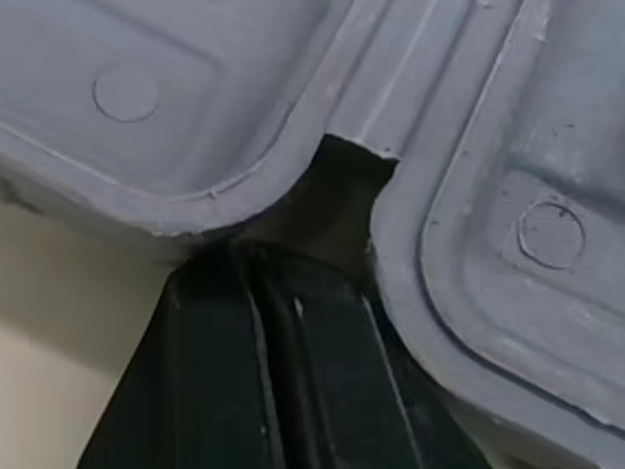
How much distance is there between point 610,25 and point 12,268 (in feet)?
0.259

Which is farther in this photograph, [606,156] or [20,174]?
[606,156]

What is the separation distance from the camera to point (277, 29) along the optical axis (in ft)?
0.342

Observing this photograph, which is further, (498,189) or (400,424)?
(498,189)

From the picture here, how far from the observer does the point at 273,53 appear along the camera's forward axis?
4.06 inches

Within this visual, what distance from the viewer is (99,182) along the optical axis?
2.96 inches

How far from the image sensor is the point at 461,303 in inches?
3.05

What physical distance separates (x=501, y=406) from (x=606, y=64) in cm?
5.2

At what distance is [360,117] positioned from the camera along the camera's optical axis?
0.270 feet

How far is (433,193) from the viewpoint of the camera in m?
0.082

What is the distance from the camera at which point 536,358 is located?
78mm

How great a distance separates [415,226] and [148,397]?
2.9 cm

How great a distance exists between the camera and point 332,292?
0.259ft

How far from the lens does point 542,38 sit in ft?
0.300

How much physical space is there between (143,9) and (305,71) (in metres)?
0.022

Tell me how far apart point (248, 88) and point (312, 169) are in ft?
0.054

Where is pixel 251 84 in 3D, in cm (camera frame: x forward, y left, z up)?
(10.1, 0.7, 1.8)

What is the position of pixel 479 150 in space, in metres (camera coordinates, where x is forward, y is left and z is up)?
(0.085, -0.015, 0.008)

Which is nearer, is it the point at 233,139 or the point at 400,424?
the point at 400,424

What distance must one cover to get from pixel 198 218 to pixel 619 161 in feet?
0.176

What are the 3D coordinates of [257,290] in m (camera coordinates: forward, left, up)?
(0.079, 0.005, -0.005)
